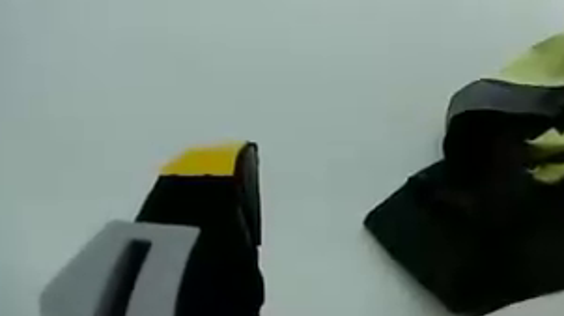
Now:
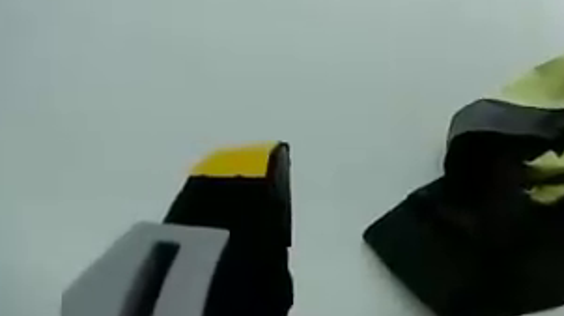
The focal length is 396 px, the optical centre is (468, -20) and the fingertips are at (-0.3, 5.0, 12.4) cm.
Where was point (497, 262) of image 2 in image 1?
[501, 244]
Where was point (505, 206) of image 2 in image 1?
[505, 186]
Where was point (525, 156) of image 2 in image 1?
[527, 134]
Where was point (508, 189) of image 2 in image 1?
[510, 169]
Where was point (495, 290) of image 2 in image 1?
[497, 272]
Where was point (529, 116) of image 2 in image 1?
[529, 95]
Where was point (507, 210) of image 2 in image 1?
[507, 189]
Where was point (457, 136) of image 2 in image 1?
[456, 116]
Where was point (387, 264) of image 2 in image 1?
[388, 250]
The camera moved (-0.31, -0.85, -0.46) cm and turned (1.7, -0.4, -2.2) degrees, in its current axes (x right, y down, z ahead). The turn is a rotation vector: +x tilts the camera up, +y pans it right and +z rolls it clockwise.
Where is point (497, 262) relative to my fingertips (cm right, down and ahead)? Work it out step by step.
Same point in image 1: (501, 244)
Lens distortion: too large to triangulate
Estimated depth ≈ 18.1 cm
Right of the camera ≈ 1.7 cm
Down from the camera ≈ 15.9 cm
From the fingertips = (right, down, depth) − fingertips = (1.7, 15.9, 18.1) − (-0.3, 5.0, 12.4) = (2.0, 10.9, 5.7) cm
Between the fingers? no
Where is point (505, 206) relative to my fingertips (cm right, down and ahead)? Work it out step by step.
Same point in image 1: (505, 186)
Lens distortion: too large to triangulate
Estimated depth ≈ 21.1 cm
Right of the camera ≈ 2.2 cm
Down from the camera ≈ 13.7 cm
From the fingertips = (right, down, depth) − fingertips = (2.2, 13.7, 21.1) − (-0.3, 5.0, 12.4) = (2.5, 8.7, 8.7) cm
Between the fingers? no
